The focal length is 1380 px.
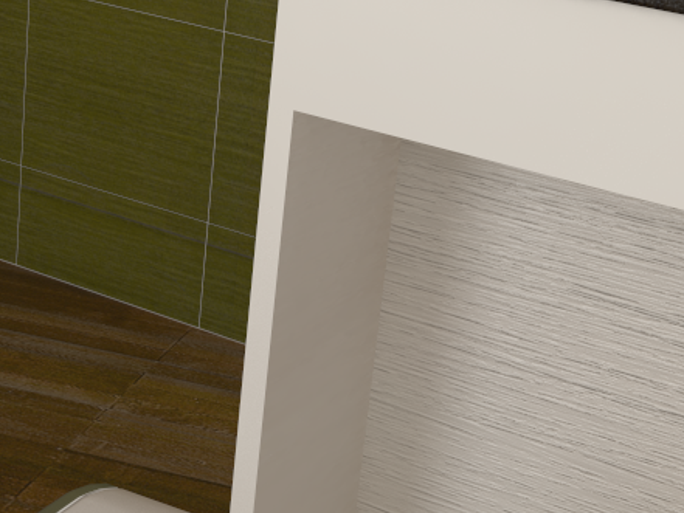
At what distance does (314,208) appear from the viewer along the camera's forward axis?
48.1 inches

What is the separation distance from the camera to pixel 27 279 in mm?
3194

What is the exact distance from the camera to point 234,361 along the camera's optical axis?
2.89 m

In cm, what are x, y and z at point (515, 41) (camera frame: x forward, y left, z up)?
(103, -13, 16)

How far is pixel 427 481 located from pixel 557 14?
0.59m

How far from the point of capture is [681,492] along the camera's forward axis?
4.19ft

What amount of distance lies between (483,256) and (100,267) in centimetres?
193

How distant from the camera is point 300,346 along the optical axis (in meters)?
1.27

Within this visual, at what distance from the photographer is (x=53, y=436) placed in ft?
8.30

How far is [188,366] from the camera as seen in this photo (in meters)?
2.85

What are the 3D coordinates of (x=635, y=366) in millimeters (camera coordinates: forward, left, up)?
(1269, -271, -102)

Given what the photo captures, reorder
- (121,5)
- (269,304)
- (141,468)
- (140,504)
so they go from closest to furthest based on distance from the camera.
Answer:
(140,504)
(269,304)
(141,468)
(121,5)

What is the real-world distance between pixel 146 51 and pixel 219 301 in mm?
553

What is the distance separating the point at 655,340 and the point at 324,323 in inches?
12.0

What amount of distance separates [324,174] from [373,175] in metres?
0.09

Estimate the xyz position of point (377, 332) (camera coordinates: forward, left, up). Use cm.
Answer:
(141, -4, -8)

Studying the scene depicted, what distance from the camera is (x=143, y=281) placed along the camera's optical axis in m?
3.07

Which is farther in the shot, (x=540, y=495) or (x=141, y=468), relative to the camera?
(x=141, y=468)

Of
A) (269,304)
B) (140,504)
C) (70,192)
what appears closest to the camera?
(140,504)

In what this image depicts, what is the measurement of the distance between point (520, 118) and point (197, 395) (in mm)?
1782

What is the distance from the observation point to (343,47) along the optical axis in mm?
1105

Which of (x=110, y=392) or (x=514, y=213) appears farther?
(x=110, y=392)

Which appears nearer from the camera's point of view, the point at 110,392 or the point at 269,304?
the point at 269,304
